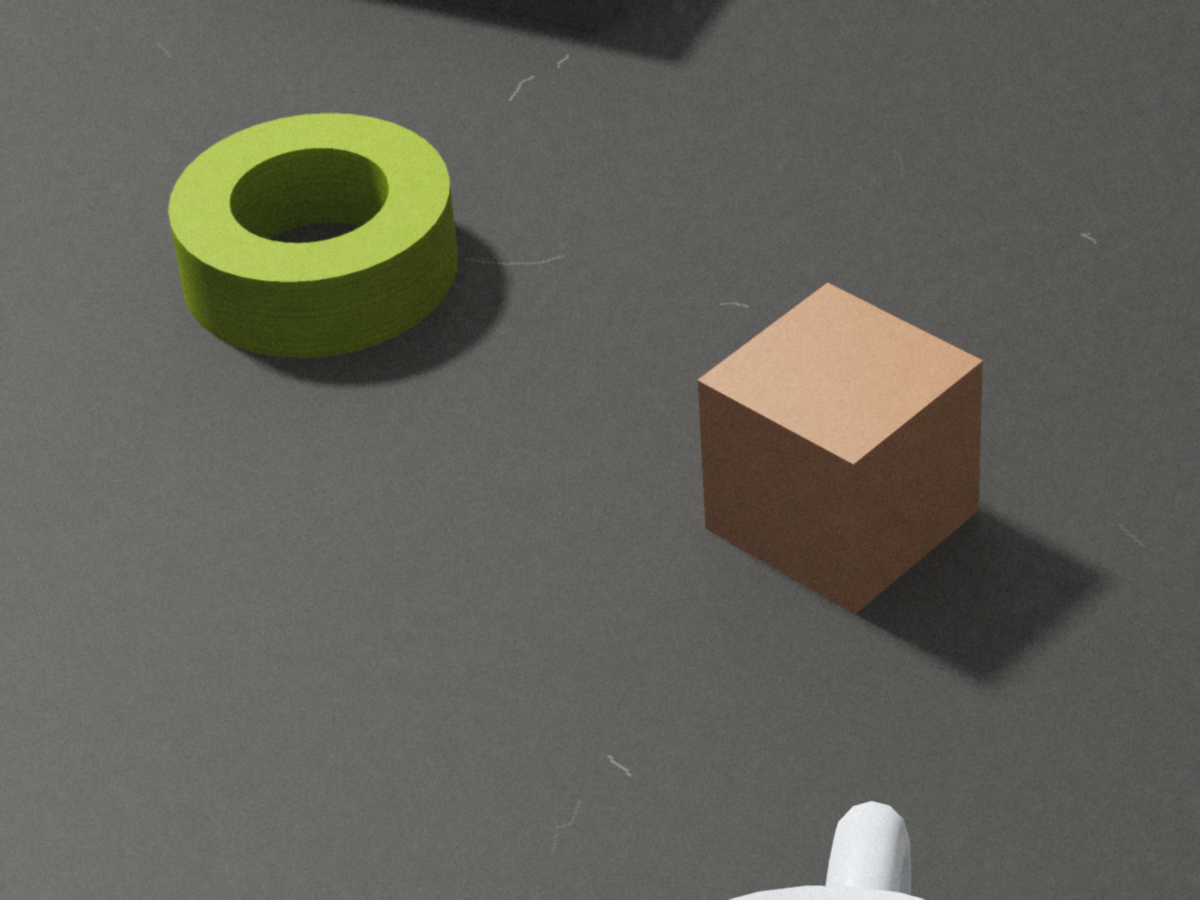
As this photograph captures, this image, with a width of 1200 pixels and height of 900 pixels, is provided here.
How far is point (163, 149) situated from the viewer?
678 millimetres

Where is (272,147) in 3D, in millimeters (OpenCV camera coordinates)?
(-67, -62, 643)

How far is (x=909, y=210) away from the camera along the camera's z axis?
2.119 ft

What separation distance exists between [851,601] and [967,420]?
0.125ft

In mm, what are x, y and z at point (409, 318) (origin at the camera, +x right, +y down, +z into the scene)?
(-38, -26, 625)

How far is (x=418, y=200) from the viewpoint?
2.056 ft

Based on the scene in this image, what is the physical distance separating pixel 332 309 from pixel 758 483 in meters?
0.104

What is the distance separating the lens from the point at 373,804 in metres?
0.530

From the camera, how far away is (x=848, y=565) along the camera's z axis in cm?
55.1

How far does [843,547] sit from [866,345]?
0.121 feet

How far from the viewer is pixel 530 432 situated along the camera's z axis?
600 millimetres

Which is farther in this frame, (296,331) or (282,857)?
(296,331)

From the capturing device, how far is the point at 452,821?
1.727 ft

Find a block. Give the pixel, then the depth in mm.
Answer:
(841, 445), 538 mm

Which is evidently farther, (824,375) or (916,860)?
(824,375)

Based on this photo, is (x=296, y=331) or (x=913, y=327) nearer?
(x=913, y=327)

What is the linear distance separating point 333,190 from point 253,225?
18 mm

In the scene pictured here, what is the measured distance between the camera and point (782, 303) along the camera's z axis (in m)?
0.625
